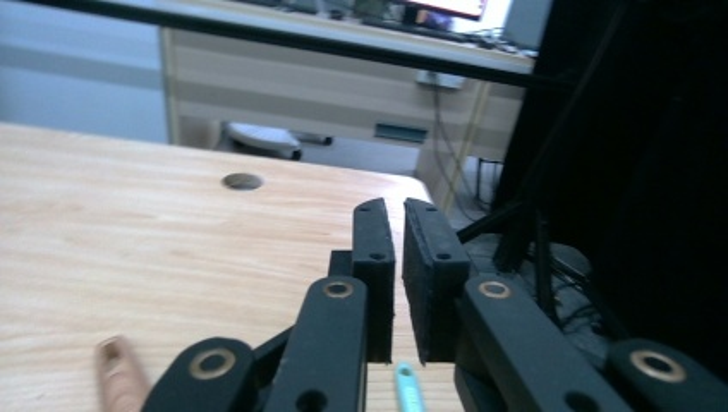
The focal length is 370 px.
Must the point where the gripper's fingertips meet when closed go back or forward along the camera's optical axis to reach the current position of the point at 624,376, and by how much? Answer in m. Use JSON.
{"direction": "back", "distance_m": 0.060}

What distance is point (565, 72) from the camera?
1088mm

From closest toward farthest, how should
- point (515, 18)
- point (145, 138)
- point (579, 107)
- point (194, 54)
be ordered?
1. point (579, 107)
2. point (194, 54)
3. point (145, 138)
4. point (515, 18)

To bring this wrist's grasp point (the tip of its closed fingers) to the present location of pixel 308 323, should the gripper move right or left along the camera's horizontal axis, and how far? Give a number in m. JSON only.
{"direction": "left", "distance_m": 0.018}

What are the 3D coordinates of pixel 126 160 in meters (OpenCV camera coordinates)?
(-0.297, -0.056, 0.465)

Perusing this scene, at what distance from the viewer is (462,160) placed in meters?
1.54

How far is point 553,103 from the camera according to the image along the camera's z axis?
3.697ft

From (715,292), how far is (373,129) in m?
1.11

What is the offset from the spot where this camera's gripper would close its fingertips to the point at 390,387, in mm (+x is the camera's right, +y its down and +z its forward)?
(9, 115, 136)

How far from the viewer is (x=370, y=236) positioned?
8.7cm

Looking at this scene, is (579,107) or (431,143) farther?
(431,143)

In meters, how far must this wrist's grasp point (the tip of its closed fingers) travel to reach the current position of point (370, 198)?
0.37

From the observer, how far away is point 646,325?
1.00 metres

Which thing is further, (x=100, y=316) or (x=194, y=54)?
(x=194, y=54)

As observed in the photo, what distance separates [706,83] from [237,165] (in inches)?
43.57

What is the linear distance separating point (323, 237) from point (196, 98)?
125.8 centimetres

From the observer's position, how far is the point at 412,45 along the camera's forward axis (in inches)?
51.03

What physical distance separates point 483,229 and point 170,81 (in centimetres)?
122.9

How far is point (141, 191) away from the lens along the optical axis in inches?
16.06

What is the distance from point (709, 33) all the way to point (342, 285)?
1.26 meters

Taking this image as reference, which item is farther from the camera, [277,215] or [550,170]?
[550,170]

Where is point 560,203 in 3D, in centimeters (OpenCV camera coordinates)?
(67.6, -0.7, 127.4)

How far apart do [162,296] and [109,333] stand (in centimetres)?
4.3

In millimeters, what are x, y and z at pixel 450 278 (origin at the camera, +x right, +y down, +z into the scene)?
(18, 15, 76)

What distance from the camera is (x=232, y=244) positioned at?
0.35 metres

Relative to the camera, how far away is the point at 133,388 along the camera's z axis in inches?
8.53

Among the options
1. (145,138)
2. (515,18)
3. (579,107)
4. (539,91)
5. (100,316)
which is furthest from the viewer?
(515,18)
